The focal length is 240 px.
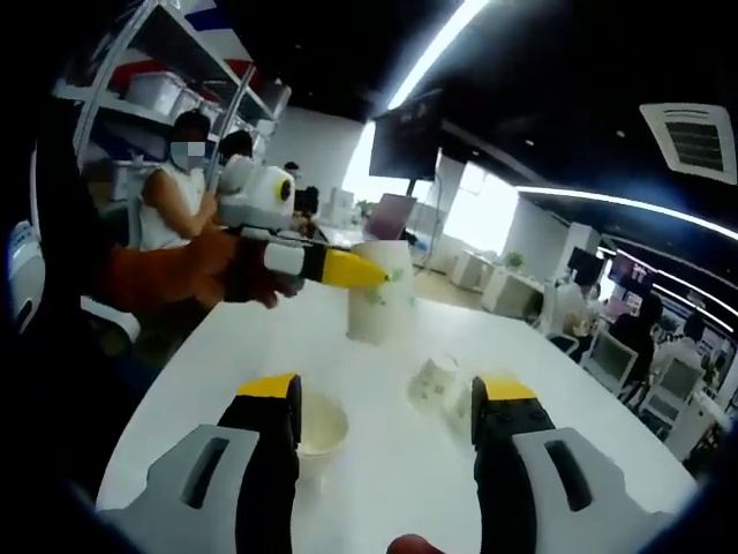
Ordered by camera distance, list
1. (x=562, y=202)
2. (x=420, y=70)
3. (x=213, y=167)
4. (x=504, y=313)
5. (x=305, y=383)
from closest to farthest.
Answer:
(x=305, y=383) → (x=213, y=167) → (x=420, y=70) → (x=504, y=313) → (x=562, y=202)

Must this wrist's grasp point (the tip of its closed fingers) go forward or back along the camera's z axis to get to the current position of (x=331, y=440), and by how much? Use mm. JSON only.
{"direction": "forward", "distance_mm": 36}

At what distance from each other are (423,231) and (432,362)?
4.762 meters

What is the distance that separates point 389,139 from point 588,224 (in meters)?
6.665

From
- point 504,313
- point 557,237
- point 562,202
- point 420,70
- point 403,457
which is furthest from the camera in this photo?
point 557,237

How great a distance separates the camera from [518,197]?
5.198m

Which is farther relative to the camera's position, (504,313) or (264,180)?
(504,313)

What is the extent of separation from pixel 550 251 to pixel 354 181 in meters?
5.419

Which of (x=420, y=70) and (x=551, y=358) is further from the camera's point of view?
(x=420, y=70)

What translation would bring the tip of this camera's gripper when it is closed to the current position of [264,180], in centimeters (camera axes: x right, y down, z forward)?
(-12.5, -13.9, 7.5)

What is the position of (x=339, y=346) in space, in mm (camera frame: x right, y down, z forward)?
(-88, 157, 467)

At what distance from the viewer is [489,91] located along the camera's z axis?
2196 millimetres

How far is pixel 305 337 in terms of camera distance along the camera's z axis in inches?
17.87

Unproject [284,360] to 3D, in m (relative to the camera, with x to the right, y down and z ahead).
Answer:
(-0.168, 0.156, 0.368)

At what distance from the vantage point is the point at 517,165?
4.081 meters

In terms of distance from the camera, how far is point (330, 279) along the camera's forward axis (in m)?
0.181

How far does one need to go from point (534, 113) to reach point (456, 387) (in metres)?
3.274

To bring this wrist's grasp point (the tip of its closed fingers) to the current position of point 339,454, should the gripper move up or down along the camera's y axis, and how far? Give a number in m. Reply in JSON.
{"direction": "down", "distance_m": 0.173}

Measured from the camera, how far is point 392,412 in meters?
0.335

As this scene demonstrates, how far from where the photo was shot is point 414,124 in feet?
2.721

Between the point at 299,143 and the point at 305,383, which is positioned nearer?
the point at 305,383

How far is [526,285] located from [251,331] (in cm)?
411.6

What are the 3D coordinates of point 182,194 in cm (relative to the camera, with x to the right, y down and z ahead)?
(-89.7, -32.8, 77.9)

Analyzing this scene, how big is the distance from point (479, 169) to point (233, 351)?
5761 mm

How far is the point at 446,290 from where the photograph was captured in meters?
4.345

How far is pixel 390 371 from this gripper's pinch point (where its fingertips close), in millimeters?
345

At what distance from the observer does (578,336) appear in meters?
1.622
